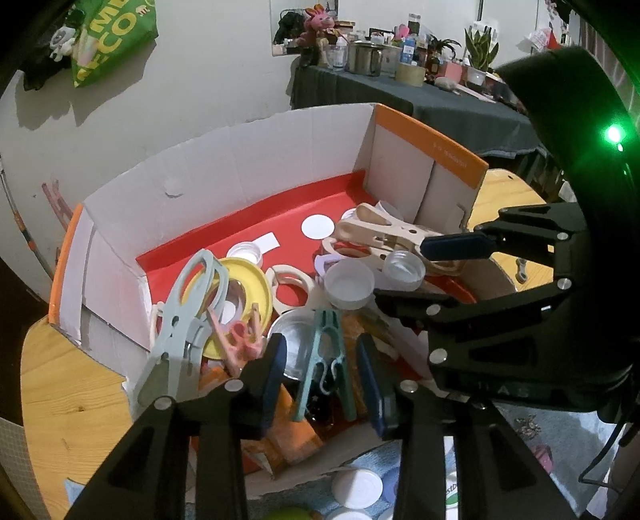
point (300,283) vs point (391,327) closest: point (391,327)
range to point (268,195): 8.8 inches
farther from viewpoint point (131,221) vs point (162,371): point (131,221)
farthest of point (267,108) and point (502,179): point (267,108)
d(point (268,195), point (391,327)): 6.4 inches
